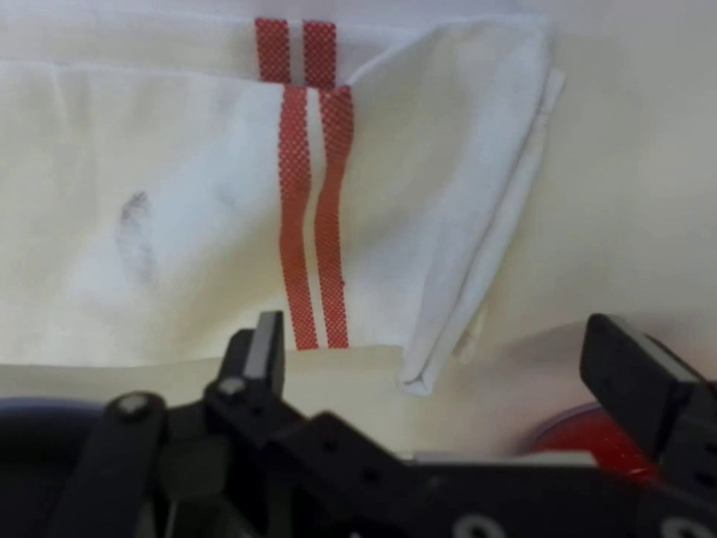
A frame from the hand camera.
- Where along the depth axis is the spot at (447, 409), counting from the camera?
- approx. 12.9 inches
- Tell me the distance from the camera to the spot at (72, 296).
- approx. 9.4 inches
- which is nearer, the spot at (548, 78) or the spot at (304, 381)
- the spot at (548, 78)
- Could you check which is nearer to the camera, the spot at (101, 144) or the spot at (694, 421)?
- the spot at (694, 421)
